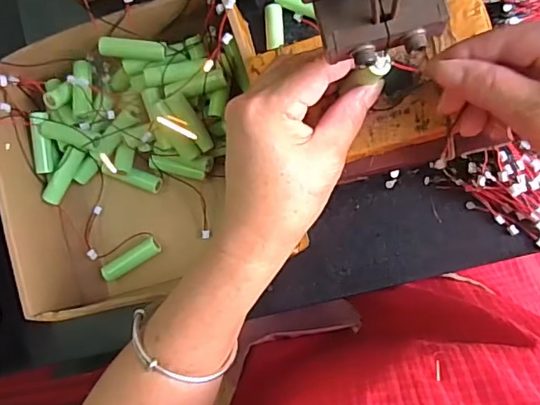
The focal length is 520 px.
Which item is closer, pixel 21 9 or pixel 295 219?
pixel 295 219

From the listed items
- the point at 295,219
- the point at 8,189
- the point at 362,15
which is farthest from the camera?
the point at 8,189

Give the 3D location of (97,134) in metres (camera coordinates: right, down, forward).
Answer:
(-0.136, -0.054, 0.423)

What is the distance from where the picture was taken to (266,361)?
17.22 inches

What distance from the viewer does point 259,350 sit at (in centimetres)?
45.4

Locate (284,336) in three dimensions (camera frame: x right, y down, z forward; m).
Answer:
(0.014, 0.118, 0.462)

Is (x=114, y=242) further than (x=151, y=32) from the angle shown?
Yes

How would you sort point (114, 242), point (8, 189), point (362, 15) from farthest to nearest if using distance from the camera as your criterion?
point (114, 242)
point (8, 189)
point (362, 15)

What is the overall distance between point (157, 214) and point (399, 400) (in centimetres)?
25.7

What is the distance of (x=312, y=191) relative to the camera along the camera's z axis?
26.9 cm

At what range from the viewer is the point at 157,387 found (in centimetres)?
29.6

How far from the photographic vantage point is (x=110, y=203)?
44.2 cm

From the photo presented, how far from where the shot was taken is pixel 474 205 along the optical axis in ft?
1.291

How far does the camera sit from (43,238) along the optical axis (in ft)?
1.369

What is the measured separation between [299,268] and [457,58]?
209 mm

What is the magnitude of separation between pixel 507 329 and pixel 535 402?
7.5 cm

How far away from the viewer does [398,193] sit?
0.405 m

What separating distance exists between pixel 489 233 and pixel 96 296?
1.048 ft

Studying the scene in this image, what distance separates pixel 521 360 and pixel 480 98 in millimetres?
136

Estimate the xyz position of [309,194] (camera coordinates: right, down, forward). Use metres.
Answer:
(0.021, -0.004, 0.269)

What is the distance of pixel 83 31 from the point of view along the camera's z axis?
42.1 cm

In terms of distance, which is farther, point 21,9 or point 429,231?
point 21,9

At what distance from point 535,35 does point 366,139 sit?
0.109m
